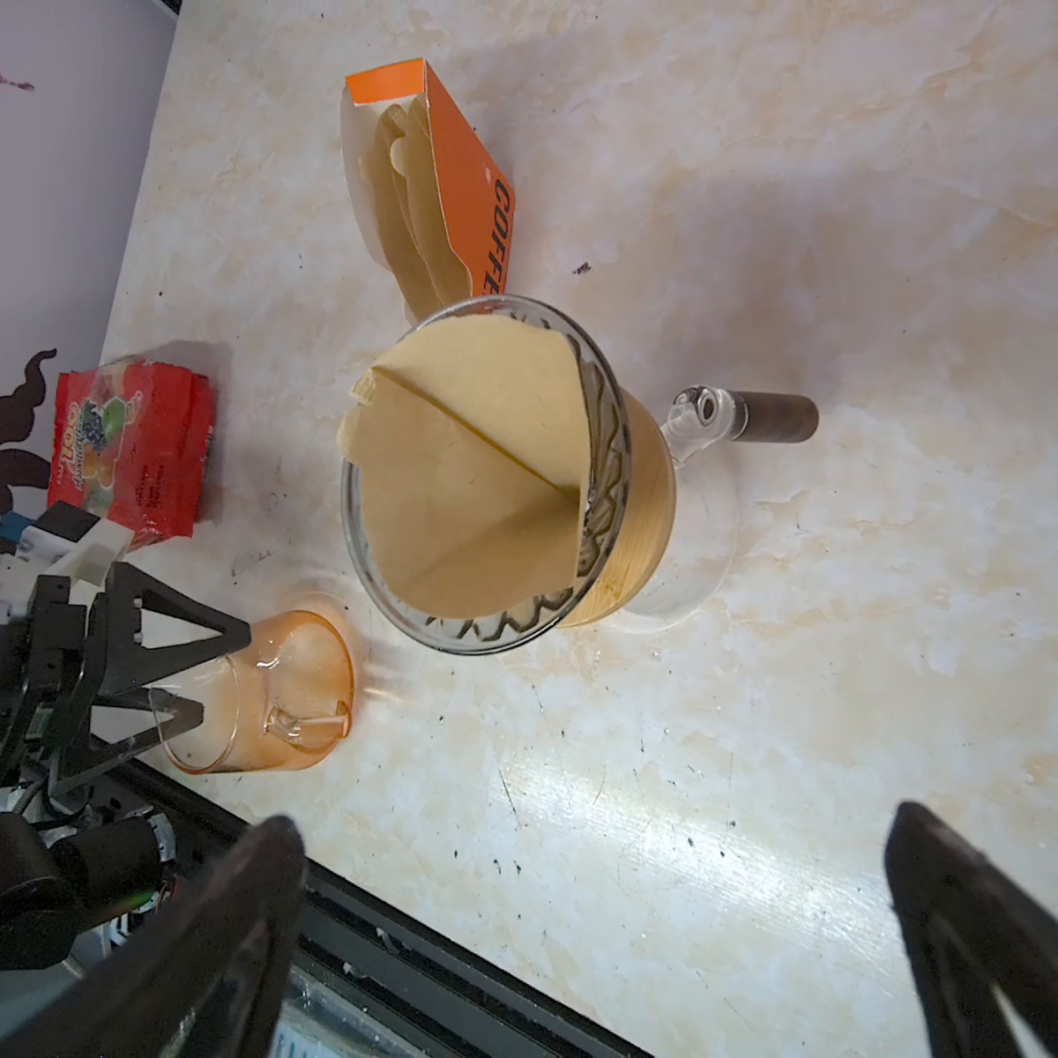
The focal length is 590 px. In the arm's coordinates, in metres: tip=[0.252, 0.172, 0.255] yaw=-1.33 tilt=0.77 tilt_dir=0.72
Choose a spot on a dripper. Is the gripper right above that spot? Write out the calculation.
Dripper: at (502, 631)
Spot straight below the gripper: (774, 690)
Gap right in the image ≈ -0.054 m
Gap up in the image ≈ 0.031 m
Image right, in the arm's axes = (cos(yaw), sin(yaw)) = (cos(-1.33), sin(-1.33)) = (0.238, -0.971)
Image up, in the arm's axes = (-sin(yaw), cos(yaw)) = (0.971, 0.238)
Move = gap right × image right + gap up × image up = -0.054 × (0.238, -0.971) + 0.031 × (0.971, 0.238) = (0.017, 0.060) m
Goal = tip + move = (0.252, 0.172) + (0.017, 0.060) = (0.269, 0.232) m
Length of the move = √(0.017² + 0.060²) = 0.062 m
Lined up (within 0.02 m)? 0.062 ≥ 0.02, so no
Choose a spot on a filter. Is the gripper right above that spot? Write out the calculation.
Filter: at (467, 468)
Spot straight below the gripper: (774, 690)
Gap right in the image ≈ -0.089 m
Gap up in the image ≈ 0.088 m
Image right, in the arm's axes = (cos(yaw), sin(yaw)) = (cos(-1.33), sin(-1.33)) = (0.238, -0.971)
Image up, in the arm's axes = (-sin(yaw), cos(yaw)) = (0.971, 0.238)
Move = gap right × image right + gap up × image up = -0.089 × (0.238, -0.971) + 0.088 × (0.971, 0.238) = (0.064, 0.107) m
Goal = tip + move = (0.252, 0.172) + (0.064, 0.107) = (0.316, 0.279) m
Length of the move = √(0.064² + 0.107²) = 0.125 m
Lined up (within 0.02 m)? 0.125 ≥ 0.02, so no
